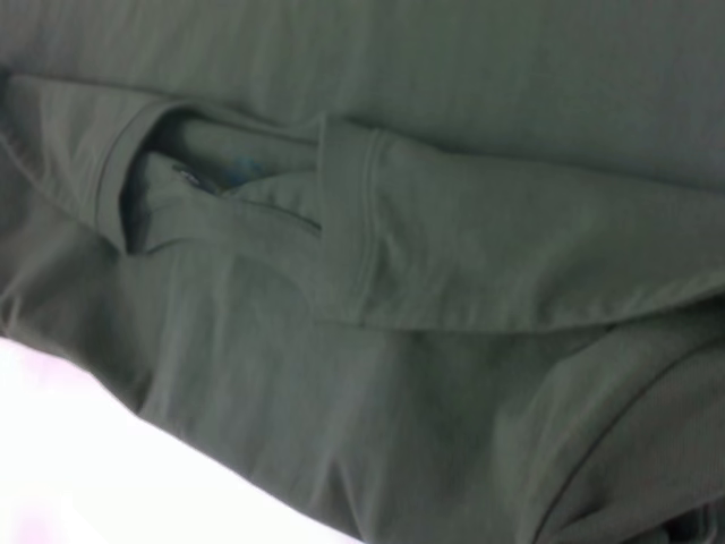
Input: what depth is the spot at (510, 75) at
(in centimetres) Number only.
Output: 24.2
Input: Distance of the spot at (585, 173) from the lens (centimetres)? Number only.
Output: 22.8
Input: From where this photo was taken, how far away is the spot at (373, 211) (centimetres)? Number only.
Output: 26.4
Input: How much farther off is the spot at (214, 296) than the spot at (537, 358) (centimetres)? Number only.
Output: 8.5
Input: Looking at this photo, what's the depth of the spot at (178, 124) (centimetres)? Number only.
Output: 34.1
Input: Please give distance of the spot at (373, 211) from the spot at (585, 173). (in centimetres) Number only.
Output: 7.9
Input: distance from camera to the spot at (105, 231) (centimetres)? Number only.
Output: 35.6
